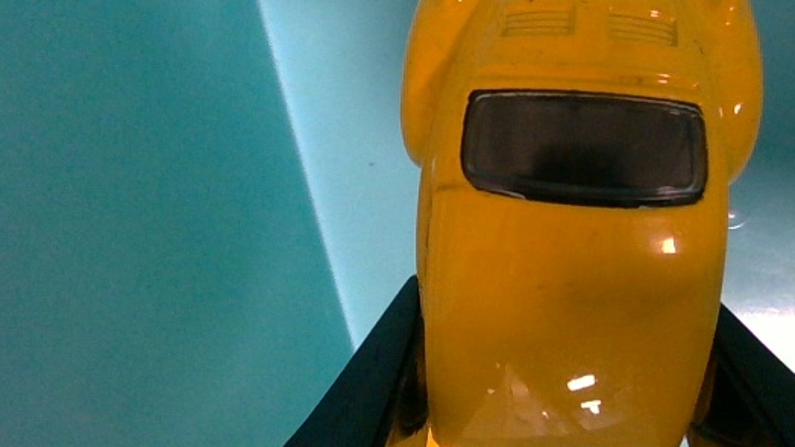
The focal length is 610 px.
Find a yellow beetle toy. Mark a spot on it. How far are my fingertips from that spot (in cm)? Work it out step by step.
Where the fingertips would meet: pixel (538, 280), depth ~ 10.2 cm
Yellow beetle toy: pixel (583, 218), depth ~ 6.7 cm
Forward = object depth - fingertip depth = 6.7 - 10.2 = -3.5 cm
Right of the fingertips ~ 0.2 cm
Down from the fingertips ~ -1.4 cm
Distance = sqrt(forward**2 + right**2 + down**2) = sqrt((-3.5)**2 + 0.2**2 + (-1.4)**2) = 3.8 cm
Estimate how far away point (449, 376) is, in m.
0.073
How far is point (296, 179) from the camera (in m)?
0.162
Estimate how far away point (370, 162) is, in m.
0.163
